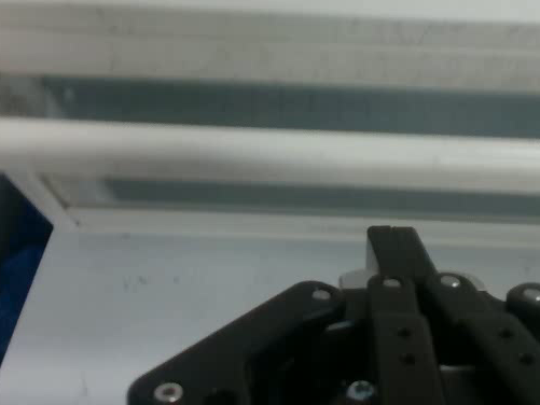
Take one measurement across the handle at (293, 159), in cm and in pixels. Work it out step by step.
True size ≈ 2.1 cm
Edges: (292, 184), (295, 130)
Apparent size = √((295 − 292)² + (184 − 130)²) = 54 px
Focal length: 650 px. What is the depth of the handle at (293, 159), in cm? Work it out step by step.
Distance from the camera = focal length × true size ÷ apparent size = 650 × 2.1 ÷ 54 = 25.3 cm
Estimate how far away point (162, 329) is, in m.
0.500
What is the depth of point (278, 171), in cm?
24.8
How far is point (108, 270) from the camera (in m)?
0.523
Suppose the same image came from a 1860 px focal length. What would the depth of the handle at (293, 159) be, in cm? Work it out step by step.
Distance from the camera = focal length × true size ÷ apparent size = 1860 × 2.1 ÷ 54 = 72.3 cm
